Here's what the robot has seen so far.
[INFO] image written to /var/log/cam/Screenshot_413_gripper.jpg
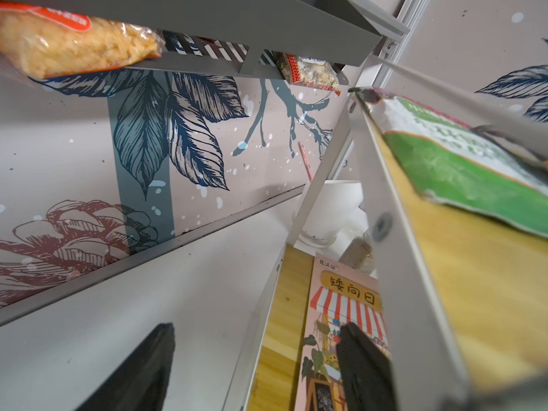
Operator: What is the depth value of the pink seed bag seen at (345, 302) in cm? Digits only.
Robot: 25.8
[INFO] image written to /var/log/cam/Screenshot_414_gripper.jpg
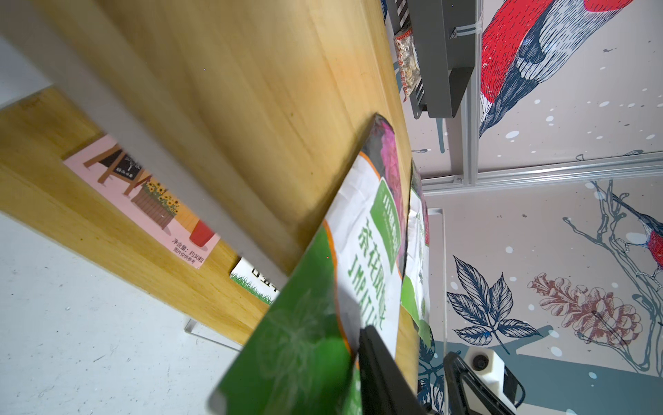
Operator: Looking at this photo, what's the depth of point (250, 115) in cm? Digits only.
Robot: 6.4
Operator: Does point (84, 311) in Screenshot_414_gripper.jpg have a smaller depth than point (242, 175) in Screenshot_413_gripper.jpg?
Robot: yes
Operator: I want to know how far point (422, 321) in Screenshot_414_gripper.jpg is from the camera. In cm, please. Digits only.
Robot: 21.2
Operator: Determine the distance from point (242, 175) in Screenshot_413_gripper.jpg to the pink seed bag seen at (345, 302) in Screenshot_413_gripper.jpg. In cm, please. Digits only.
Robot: 36.7
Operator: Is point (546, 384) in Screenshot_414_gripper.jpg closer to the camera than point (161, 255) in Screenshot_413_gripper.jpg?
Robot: no
